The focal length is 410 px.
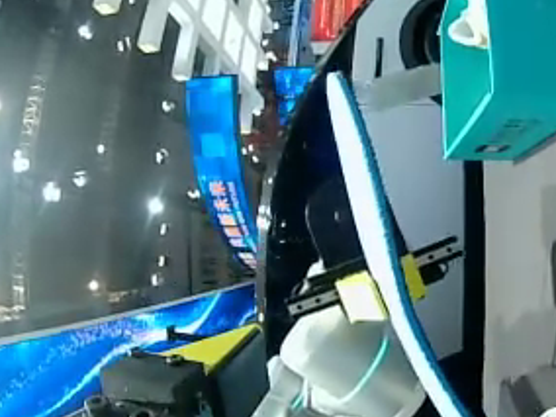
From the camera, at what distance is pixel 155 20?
21.799ft

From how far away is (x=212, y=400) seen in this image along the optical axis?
0.087 meters

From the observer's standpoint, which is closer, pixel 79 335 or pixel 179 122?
pixel 79 335

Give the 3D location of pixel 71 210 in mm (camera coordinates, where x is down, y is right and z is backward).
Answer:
(69, -3163, -5712)

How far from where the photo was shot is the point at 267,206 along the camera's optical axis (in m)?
2.905

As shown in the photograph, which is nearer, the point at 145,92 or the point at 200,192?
the point at 145,92

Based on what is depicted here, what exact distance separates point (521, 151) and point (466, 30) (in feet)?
0.813

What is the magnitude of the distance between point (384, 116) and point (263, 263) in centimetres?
130.3

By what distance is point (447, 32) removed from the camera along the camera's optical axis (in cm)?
75.0

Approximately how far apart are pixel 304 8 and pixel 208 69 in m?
2.216

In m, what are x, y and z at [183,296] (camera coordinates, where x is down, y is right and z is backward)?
(1.673, -1.919, -7.875)

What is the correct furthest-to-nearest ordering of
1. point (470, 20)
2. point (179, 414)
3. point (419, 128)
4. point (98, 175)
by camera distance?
point (98, 175)
point (419, 128)
point (470, 20)
point (179, 414)

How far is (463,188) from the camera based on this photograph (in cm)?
255.4

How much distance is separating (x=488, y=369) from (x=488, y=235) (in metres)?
0.341

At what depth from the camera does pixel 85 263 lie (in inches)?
233.46

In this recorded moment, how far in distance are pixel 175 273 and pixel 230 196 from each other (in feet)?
5.962

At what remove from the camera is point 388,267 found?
18.1cm

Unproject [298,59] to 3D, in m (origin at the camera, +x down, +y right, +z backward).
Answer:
(-2.745, 0.282, -7.432)

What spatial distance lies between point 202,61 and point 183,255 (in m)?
3.735

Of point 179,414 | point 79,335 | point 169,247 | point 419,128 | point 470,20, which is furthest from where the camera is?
point 169,247

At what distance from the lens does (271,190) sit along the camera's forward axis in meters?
2.892

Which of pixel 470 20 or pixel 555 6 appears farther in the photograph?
pixel 470 20

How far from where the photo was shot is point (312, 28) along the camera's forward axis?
7196 mm
